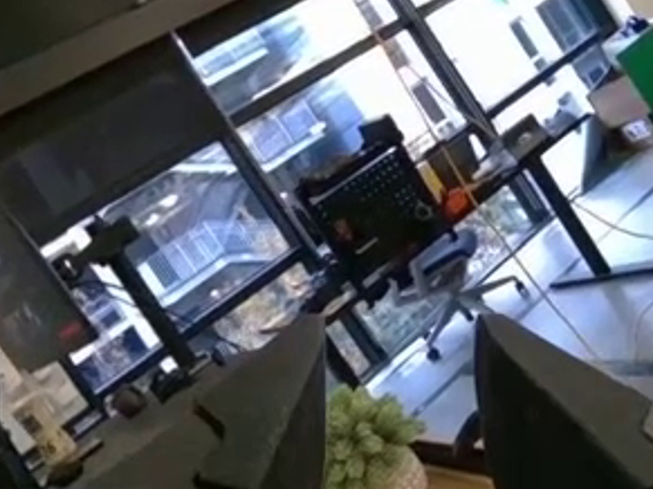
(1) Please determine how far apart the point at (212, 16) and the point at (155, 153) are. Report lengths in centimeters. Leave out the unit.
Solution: 86.6
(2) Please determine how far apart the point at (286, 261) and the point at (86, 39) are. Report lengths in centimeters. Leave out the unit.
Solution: 153.6
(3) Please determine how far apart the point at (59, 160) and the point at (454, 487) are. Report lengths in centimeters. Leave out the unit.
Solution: 325.5
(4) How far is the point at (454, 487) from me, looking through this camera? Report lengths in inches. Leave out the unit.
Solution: 30.6
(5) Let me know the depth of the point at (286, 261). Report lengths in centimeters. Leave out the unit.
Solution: 395.7
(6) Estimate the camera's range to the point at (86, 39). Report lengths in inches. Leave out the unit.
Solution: 144.4
